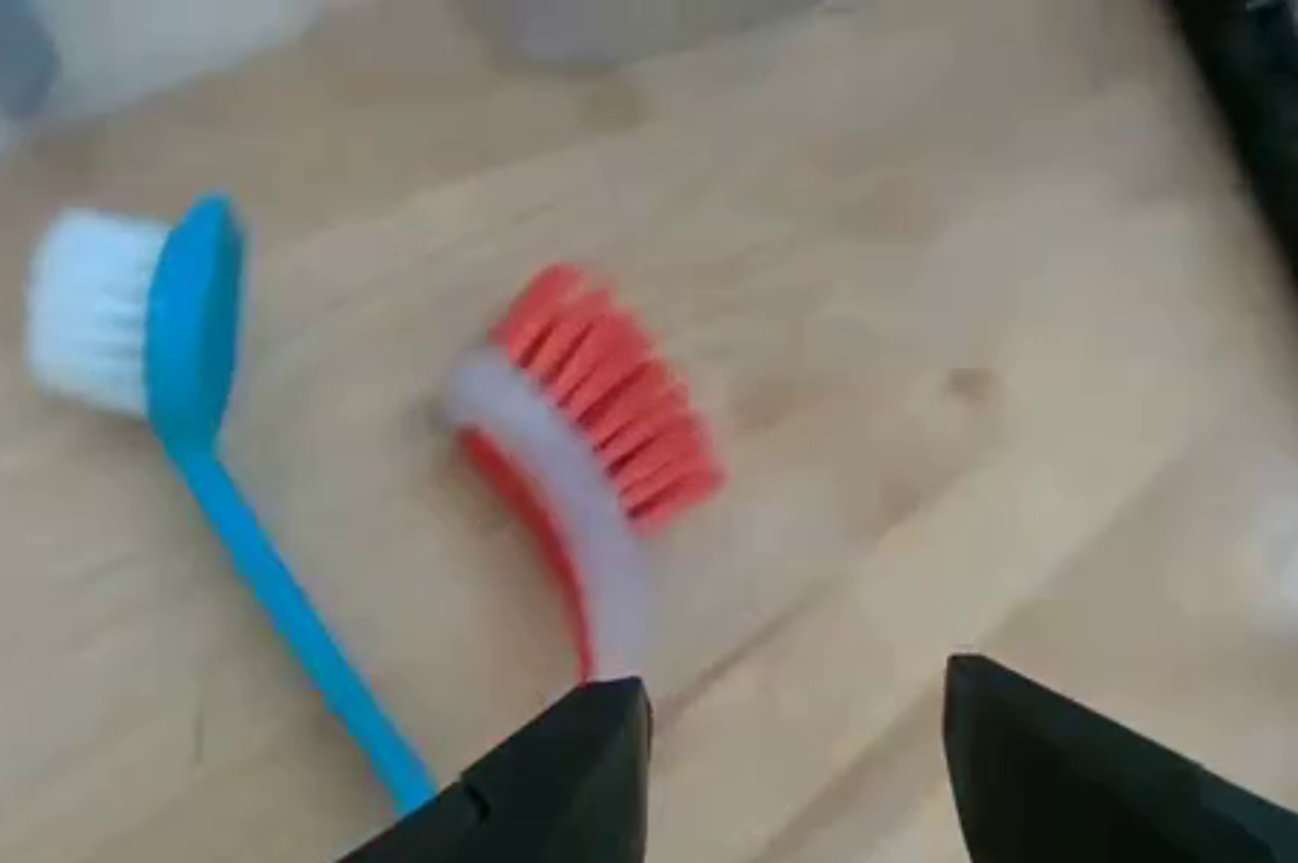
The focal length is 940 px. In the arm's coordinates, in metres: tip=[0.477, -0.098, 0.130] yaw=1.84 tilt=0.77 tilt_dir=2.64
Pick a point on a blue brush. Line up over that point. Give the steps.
Blue brush: at (208, 407)
Spot straight below the gripper: (432, 691)
Error right in the image ≈ -0.053 m
Error up in the image ≈ 0.055 m
Image right, in the arm's axes = (cos(yaw), sin(yaw)) = (cos(1.84), sin(1.84)) = (-0.266, 0.964)
Image up, in the arm's axes = (-sin(yaw), cos(yaw)) = (-0.964, -0.266)
Move = error right * image right + error up * image up = -0.053 * (-0.266, 0.964) + 0.055 * (-0.964, -0.266) = (-0.039, -0.066) m
New position = tip + move = (0.477, -0.098) + (-0.039, -0.066) = (0.438, -0.164) m
Length of the move = sqrt((-0.039)^2 + (-0.066)^2) = 0.077 m
Lined up before moving (within 0.02 m)? 0.077 >= 0.02, so no
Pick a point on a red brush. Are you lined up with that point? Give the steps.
Red brush: at (585, 432)
Spot straight below the gripper: (432, 691)
Error right in the image ≈ 0.028 m
Error up in the image ≈ 0.062 m
Image right, in the arm's axes = (cos(yaw), sin(yaw)) = (cos(1.84), sin(1.84)) = (-0.266, 0.964)
Image up, in the arm's axes = (-sin(yaw), cos(yaw)) = (-0.964, -0.266)
Move = error right * image right + error up * image up = 0.028 * (-0.266, 0.964) + 0.062 * (-0.964, -0.266) = (-0.067, 0.010) m
New position = tip + move = (0.477, -0.098) + (-0.067, 0.010) = (0.410, -0.088) m
Length of the move = sqrt((-0.067)^2 + 0.010^2) = 0.068 m
Lined up (within 0.02 m)? 0.068 >= 0.02, so no
